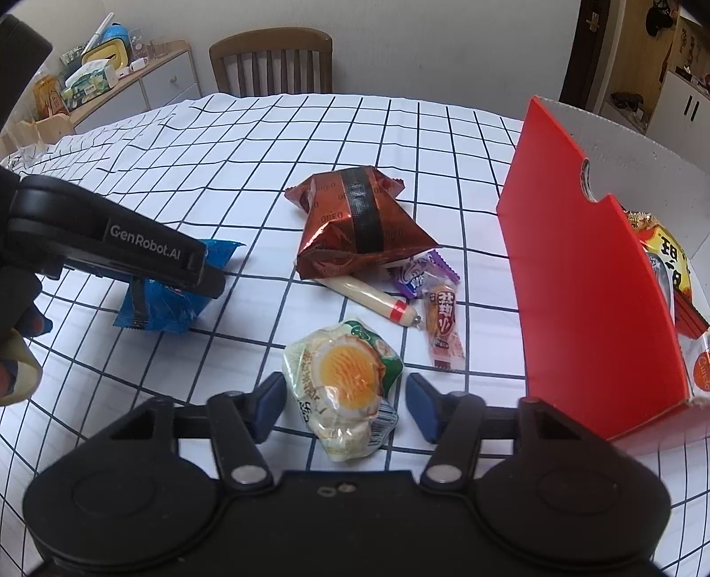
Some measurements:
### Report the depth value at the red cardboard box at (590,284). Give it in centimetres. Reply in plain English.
Its depth is about 12 cm.

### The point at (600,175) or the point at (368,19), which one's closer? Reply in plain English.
That would be the point at (600,175).

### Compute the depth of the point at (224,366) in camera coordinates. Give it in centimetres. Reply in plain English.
That's 18 cm.

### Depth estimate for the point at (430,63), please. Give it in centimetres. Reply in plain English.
82 cm.

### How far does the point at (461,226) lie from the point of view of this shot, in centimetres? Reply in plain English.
Close to 24 cm.

